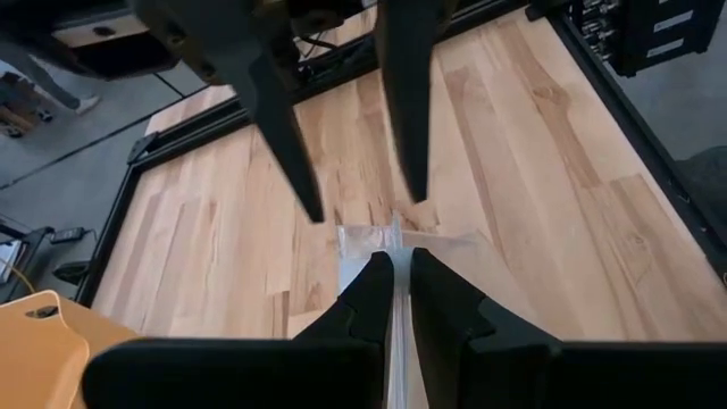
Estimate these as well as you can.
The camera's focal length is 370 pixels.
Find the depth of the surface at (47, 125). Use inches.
Roughly 159.3 in from the viewpoint.
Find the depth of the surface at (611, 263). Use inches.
Roughly 11.5 in from the viewpoint.
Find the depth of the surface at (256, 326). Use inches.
Roughly 16.0 in from the viewpoint.
